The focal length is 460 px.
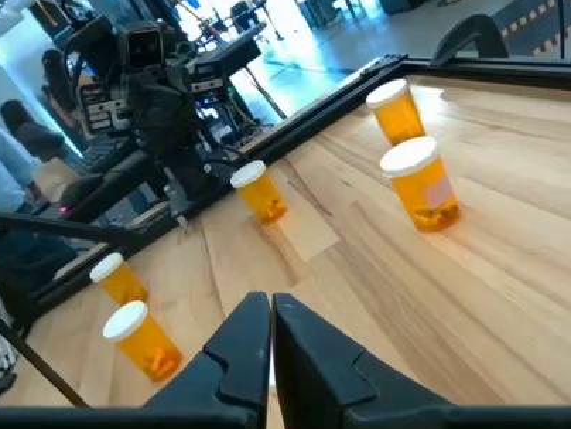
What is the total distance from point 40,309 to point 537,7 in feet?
11.84

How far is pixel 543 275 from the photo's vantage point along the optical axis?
304 millimetres

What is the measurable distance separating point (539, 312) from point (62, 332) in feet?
1.91

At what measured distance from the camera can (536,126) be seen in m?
0.45

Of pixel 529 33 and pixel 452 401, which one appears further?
pixel 529 33

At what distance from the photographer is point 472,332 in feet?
0.96

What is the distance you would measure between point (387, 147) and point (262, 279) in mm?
230

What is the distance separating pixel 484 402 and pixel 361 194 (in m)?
0.28

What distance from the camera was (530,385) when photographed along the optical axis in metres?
0.25

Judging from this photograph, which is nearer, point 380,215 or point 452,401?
point 452,401

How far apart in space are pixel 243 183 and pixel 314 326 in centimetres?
45.7

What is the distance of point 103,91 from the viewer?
0.53 m

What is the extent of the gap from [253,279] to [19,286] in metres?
0.47

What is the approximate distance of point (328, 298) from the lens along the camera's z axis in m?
0.39

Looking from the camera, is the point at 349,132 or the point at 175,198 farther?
the point at 175,198

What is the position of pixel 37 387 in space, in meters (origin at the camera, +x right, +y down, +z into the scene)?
(-0.303, 0.211, 0.517)

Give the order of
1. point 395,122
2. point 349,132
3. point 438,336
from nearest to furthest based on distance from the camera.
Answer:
point 438,336 < point 395,122 < point 349,132

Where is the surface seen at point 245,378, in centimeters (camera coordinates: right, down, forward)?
(-0.6, 2.3, 6.4)

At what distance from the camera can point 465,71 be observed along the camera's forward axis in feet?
2.00

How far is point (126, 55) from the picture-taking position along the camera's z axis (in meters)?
0.54

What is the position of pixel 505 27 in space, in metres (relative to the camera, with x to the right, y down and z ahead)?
(1.446, -1.241, 3.283)

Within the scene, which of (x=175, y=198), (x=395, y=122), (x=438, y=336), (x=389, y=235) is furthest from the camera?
(x=175, y=198)

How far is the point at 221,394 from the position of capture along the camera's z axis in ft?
0.19
